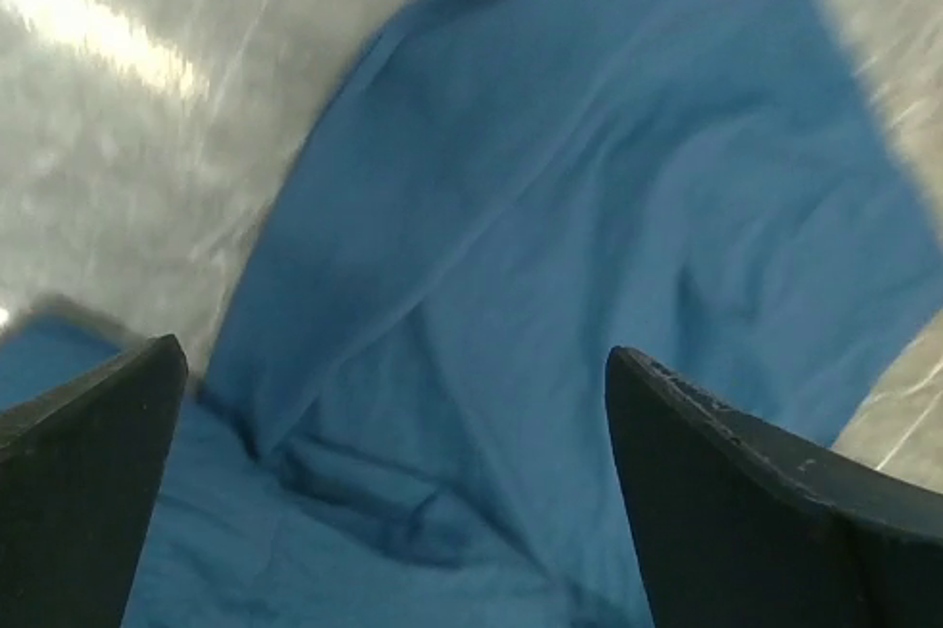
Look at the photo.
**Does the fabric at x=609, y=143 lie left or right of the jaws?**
right

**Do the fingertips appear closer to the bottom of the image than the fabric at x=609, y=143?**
yes

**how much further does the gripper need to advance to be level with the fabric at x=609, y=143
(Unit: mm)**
213

